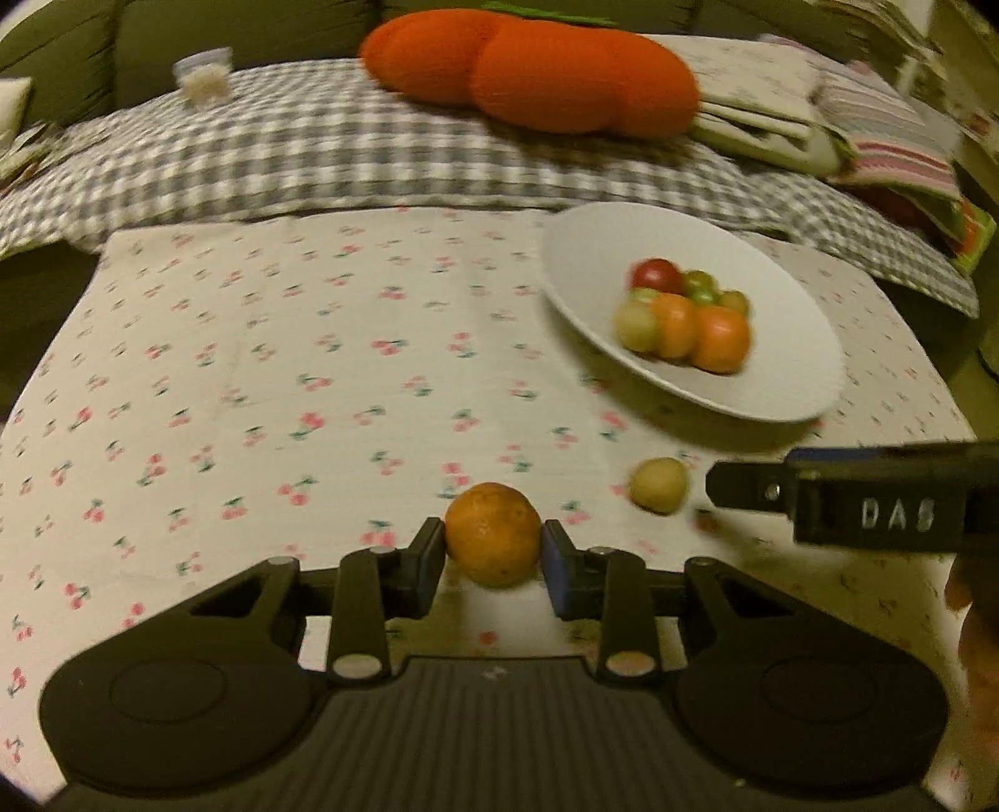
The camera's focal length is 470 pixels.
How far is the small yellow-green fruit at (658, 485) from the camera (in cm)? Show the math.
True size ~ 2.6 cm
Endpoints: (653, 514), (664, 457)
Apparent size = sqrt((664 - 653)**2 + (514 - 457)**2) = 58 px
Depth = focal length * true size / apparent size = 470 * 2.6 / 58 = 21.1 cm
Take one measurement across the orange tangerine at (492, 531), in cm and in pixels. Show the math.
True size ~ 3.7 cm
Endpoints: (492, 482), (492, 589)
Apparent size = 589 - 482 = 107 px
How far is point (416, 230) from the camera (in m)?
0.33
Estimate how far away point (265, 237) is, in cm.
31.4
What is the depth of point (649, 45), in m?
0.33
